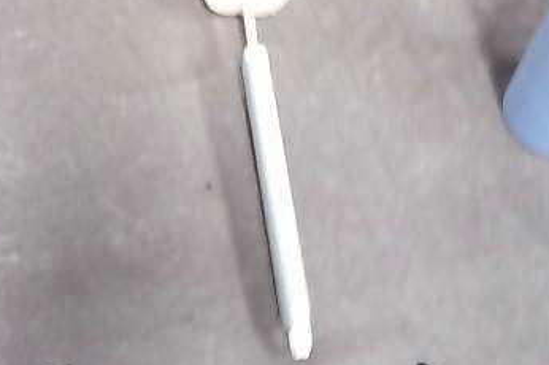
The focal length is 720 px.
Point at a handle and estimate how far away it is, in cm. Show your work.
Pixel: (267, 137)
Opposite edges: (251, 43), (302, 359)
Apparent span = √((302 − 251)² + (359 − 43)²) = 320 px
Actual span ≈ 16.8 cm
Distance from the camera = focal length × actual span / apparent span = 720 × 16.8 / 320 = 37.8 cm
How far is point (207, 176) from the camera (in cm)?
37.6
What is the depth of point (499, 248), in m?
0.381
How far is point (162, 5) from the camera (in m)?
0.416
